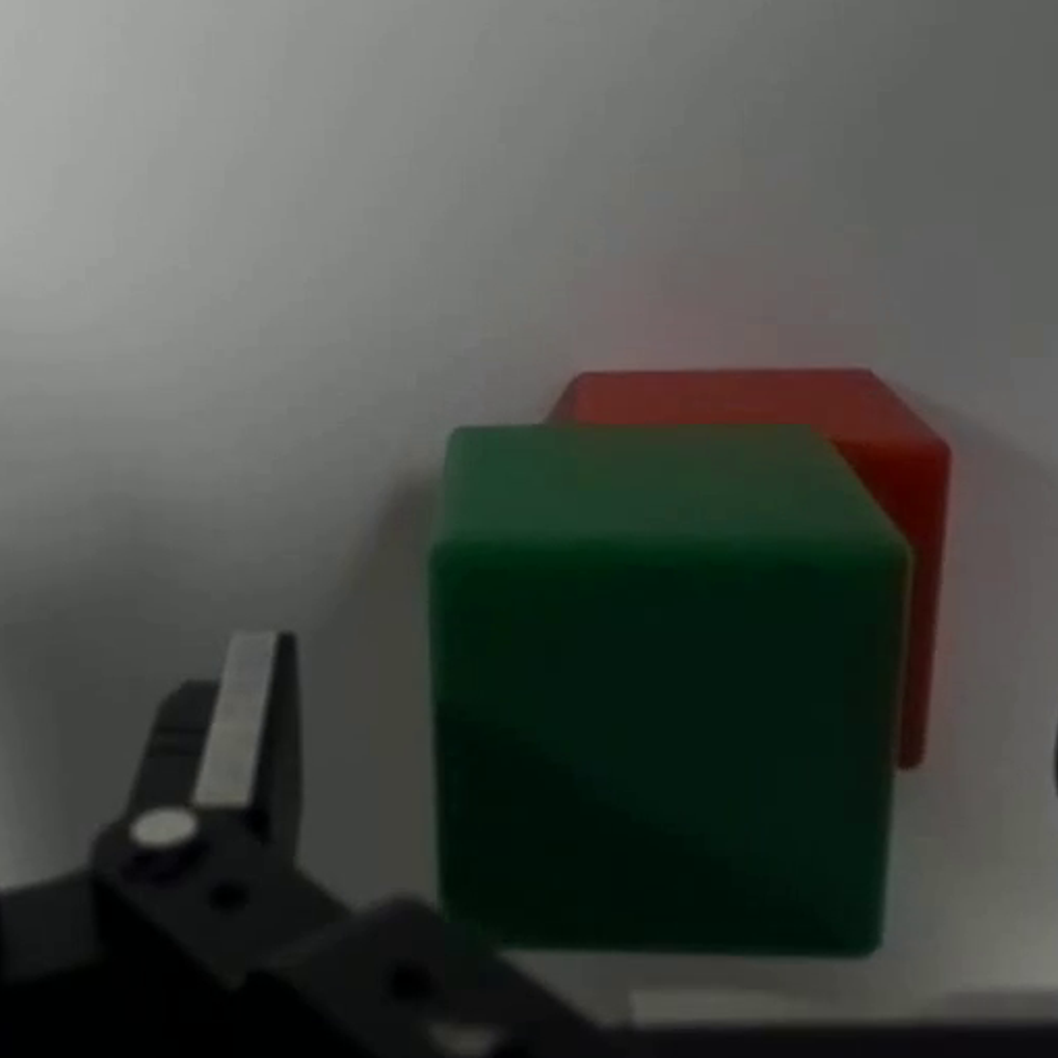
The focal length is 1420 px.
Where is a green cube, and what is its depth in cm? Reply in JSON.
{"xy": [666, 562], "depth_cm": 14.6}
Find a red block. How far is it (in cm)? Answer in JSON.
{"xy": [869, 400], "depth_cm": 21.7}
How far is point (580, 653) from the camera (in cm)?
15.0
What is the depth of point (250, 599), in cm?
26.0
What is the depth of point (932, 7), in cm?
21.8
